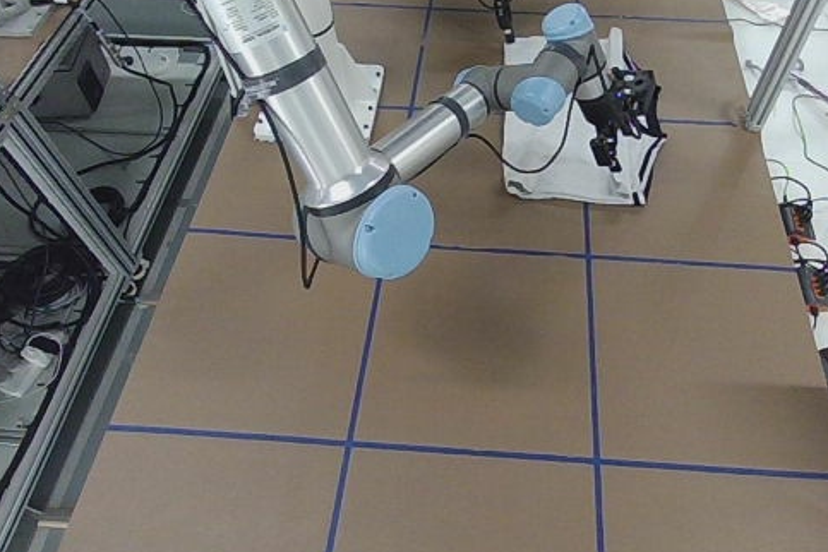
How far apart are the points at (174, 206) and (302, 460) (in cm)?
172.2
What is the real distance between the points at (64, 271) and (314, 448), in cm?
150.4
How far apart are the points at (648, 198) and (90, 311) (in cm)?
172.6
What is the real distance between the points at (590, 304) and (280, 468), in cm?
60.8
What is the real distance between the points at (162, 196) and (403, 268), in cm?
189.7
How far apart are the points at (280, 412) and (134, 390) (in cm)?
25.6
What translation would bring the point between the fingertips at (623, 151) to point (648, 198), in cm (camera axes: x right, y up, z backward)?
7.6, -8.0, -9.3
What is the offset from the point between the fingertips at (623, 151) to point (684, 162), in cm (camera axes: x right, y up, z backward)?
17.6, 0.8, -16.7
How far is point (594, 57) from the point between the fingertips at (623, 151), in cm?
24.9
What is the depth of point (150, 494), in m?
0.978
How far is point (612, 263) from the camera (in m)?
1.229
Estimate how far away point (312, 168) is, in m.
0.725
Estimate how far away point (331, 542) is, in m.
0.937
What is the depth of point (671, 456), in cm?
101.2
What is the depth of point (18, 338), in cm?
191.6
